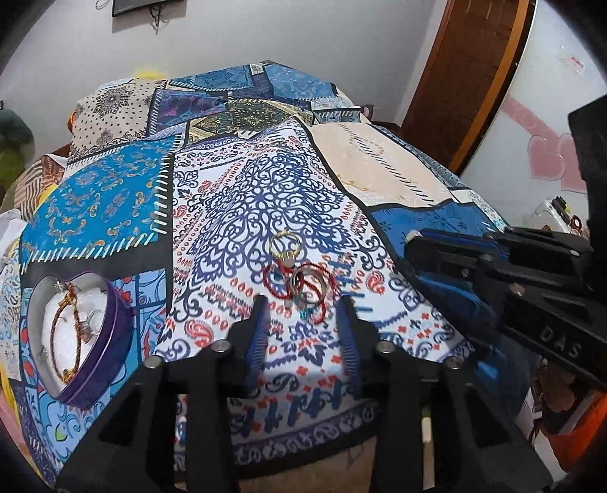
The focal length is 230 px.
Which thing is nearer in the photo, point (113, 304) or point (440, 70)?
point (113, 304)

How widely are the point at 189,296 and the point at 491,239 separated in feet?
0.580

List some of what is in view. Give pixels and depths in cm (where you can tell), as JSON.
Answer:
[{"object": "patchwork bedspread", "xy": [234, 205], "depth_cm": 16.0}, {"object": "gold ring", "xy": [284, 245]}, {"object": "heart-shaped purple tin", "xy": [82, 338]}, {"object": "braided bracelet", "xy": [63, 333]}]

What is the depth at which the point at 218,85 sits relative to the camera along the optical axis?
52.9cm

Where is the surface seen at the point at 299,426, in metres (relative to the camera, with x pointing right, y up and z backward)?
(-0.002, -0.075, -0.074)

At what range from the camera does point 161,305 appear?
0.462 feet

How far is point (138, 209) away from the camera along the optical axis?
0.186m

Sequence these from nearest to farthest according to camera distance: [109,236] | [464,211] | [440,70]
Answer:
1. [109,236]
2. [464,211]
3. [440,70]

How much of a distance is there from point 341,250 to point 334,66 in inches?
67.00

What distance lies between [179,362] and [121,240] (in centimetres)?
16.1

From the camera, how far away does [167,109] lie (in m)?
0.420

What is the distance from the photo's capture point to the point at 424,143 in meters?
1.667

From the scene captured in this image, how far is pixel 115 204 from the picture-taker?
183 mm

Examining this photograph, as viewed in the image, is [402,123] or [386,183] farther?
[402,123]

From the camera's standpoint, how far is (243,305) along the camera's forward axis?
117 millimetres

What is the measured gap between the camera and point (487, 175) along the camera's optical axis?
0.861m

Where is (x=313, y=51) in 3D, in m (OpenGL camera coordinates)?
(0.059, 1.258, -1.132)

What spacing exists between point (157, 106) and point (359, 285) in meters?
0.583
